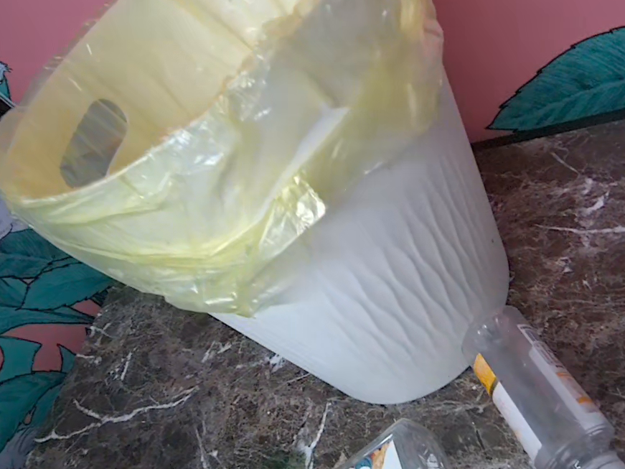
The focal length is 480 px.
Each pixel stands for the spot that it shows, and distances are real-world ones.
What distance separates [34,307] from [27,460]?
0.213 meters

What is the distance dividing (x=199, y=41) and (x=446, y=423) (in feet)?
1.178

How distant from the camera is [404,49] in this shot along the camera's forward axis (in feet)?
0.803

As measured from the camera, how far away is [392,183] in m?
0.273

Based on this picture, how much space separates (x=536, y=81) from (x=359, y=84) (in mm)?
366

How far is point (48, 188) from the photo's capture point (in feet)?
1.100

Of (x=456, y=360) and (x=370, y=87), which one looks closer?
(x=370, y=87)

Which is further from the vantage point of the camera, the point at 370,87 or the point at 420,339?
the point at 420,339

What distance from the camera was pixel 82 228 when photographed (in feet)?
0.846

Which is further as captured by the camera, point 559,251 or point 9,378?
point 9,378

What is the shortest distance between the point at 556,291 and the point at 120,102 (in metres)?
0.381

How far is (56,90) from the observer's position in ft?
1.289

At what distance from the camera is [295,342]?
0.341m

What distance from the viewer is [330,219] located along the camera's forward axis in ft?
0.858

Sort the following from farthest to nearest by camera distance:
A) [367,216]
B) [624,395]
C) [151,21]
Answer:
[151,21]
[624,395]
[367,216]

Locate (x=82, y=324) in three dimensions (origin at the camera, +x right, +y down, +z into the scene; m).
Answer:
(-0.358, 0.144, 0.873)

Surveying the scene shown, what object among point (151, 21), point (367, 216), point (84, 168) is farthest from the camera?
point (151, 21)

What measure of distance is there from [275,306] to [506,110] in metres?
0.392

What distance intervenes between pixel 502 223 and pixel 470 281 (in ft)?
0.458

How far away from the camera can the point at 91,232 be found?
258 millimetres

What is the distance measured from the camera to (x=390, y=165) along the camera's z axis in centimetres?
26.5

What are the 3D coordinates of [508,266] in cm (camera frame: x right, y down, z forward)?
(18.9, 2.8, 43.6)

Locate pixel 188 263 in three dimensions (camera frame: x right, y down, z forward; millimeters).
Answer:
(-59, 16, 264)
